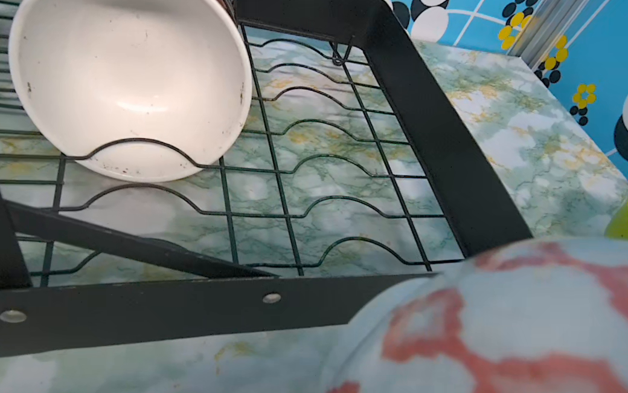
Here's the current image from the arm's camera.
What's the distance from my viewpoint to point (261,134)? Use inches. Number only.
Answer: 12.4
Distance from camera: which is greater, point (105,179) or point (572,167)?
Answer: point (572,167)
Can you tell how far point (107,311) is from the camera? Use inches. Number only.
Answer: 6.0
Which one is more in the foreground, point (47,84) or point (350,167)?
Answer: point (47,84)
